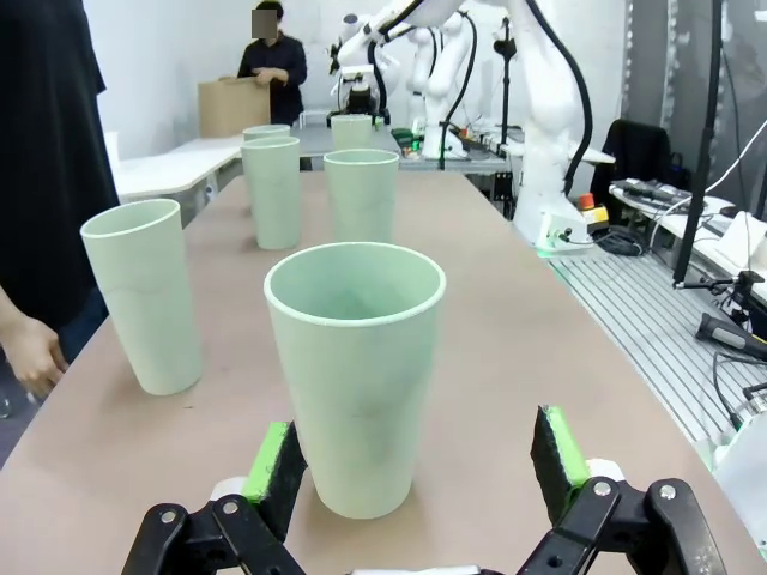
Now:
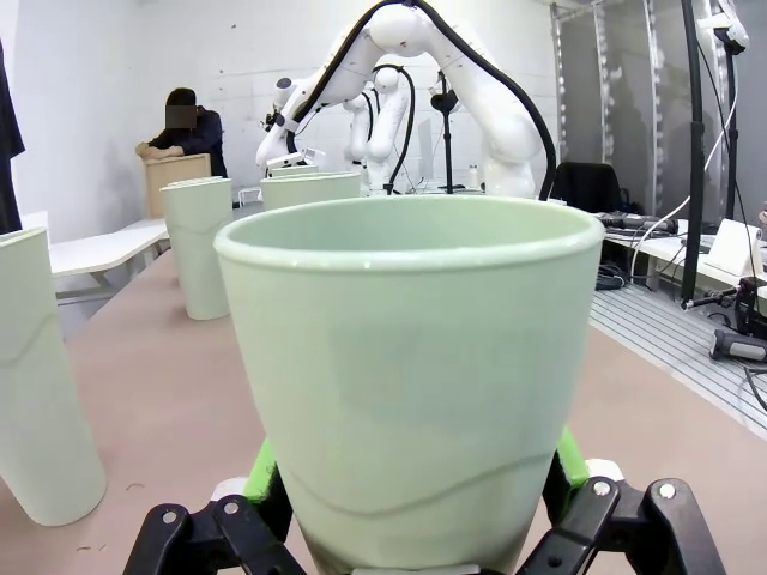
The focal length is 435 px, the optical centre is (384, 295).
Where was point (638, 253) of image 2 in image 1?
[658, 226]
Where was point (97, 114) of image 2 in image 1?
[164, 36]
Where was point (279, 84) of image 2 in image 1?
[346, 19]
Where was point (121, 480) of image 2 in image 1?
[212, 366]
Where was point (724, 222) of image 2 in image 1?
[740, 214]
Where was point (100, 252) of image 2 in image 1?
[169, 173]
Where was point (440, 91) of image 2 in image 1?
[503, 37]
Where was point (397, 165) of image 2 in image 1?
[454, 104]
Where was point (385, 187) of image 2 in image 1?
[441, 124]
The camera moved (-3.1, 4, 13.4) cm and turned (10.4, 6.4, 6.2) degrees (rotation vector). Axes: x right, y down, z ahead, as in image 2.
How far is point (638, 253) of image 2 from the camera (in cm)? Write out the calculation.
Match in image 1: (658, 226)
Lens distortion: too large to triangulate
Estimated depth ≈ 100.0 cm
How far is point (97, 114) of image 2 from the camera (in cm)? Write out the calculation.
Match in image 1: (164, 36)
Lens distortion: too large to triangulate
Estimated depth ≈ 209.7 cm
